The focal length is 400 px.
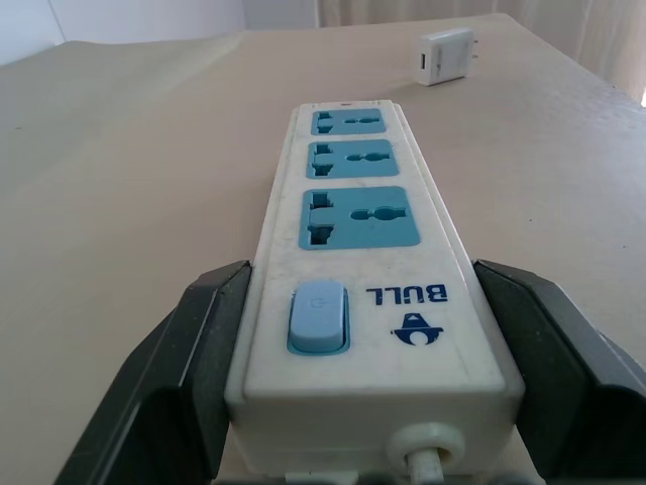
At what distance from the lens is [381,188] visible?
13.0 cm

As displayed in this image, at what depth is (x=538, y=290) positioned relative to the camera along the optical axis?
7.4cm

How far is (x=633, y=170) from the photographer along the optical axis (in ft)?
0.661

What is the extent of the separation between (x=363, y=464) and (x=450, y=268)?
0.153ft

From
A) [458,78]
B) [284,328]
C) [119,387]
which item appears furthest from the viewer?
[458,78]

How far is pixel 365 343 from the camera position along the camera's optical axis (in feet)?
0.254

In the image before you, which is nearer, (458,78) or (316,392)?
(316,392)

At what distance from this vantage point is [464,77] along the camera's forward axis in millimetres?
345

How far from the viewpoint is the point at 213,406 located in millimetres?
67

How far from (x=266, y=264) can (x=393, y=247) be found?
33mm

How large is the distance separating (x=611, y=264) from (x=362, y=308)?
0.391ft

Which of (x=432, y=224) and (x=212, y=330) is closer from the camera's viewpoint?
(x=212, y=330)

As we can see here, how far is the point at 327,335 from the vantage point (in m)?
0.075

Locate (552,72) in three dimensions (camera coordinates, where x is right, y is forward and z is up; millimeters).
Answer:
(197, 337, 149)

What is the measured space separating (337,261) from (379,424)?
0.039m

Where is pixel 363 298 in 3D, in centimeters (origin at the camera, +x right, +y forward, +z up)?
(0.9, 8.7, -1.2)

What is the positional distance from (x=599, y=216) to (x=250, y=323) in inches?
6.52

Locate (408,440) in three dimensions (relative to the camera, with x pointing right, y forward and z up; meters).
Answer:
(0.016, 0.074, -0.036)

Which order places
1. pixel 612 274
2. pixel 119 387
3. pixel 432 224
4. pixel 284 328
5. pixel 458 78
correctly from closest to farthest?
pixel 119 387 < pixel 284 328 < pixel 432 224 < pixel 612 274 < pixel 458 78

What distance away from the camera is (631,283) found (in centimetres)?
13.9

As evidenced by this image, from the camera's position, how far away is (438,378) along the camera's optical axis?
0.070 meters

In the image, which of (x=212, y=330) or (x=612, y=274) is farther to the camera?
(x=612, y=274)

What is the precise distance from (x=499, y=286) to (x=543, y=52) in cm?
40.4
